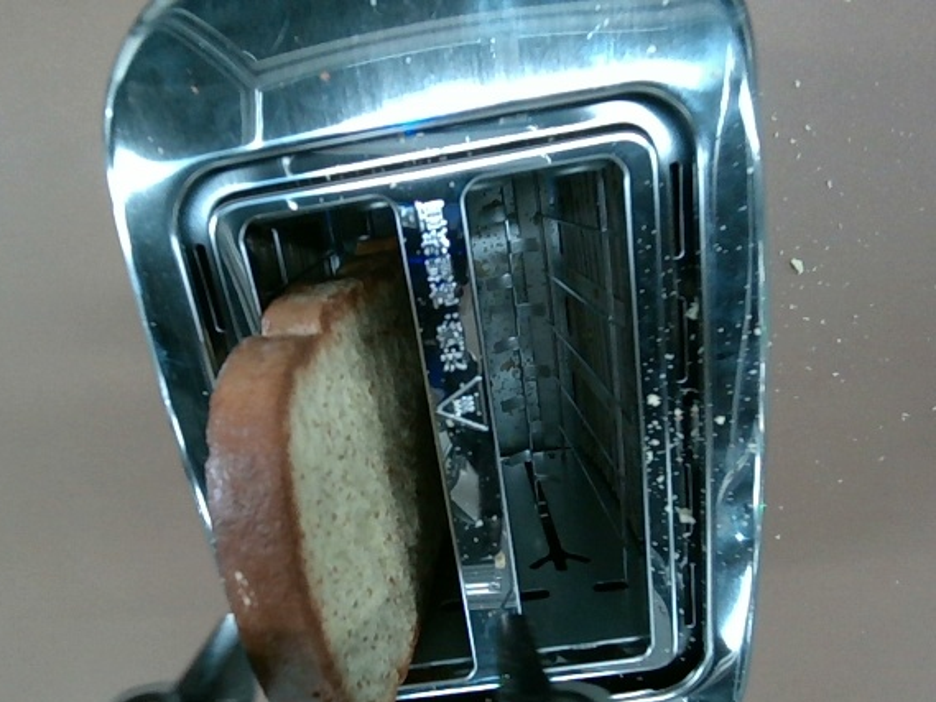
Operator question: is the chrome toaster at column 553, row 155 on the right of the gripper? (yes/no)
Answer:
Yes
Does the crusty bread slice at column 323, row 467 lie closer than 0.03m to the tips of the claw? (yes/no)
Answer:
No
